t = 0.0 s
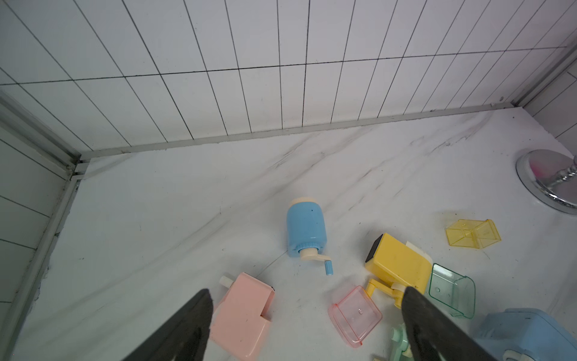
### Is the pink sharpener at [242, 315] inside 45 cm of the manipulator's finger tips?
yep

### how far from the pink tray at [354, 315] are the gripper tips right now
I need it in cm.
Distance is 22.6 cm.

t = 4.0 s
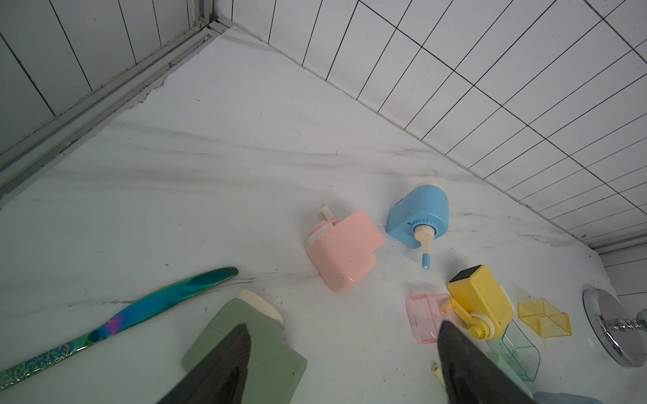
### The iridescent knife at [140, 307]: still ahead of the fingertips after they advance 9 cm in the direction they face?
nope

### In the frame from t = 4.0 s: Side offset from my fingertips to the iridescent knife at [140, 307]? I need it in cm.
Roughly 16.7 cm left.

